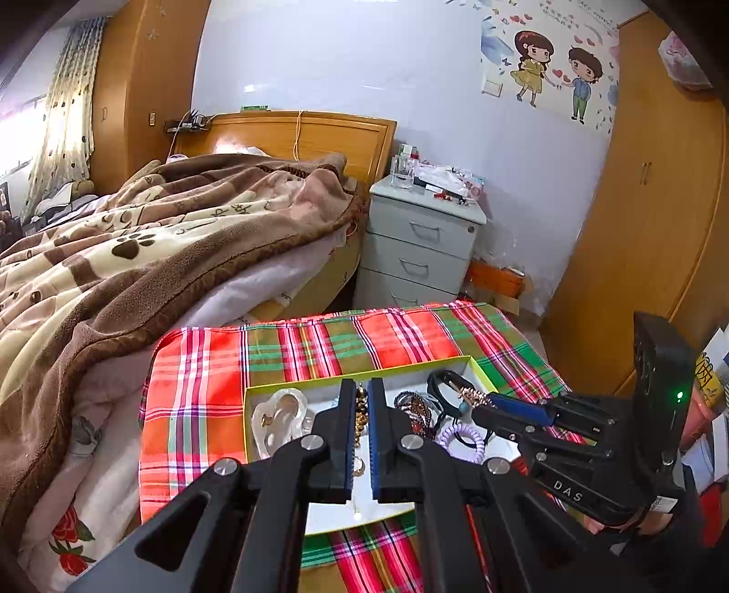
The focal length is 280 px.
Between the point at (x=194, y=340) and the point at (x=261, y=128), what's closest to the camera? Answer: The point at (x=194, y=340)
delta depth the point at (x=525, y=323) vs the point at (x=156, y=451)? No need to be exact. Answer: 1208 mm
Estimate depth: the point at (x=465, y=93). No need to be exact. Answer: 936 mm
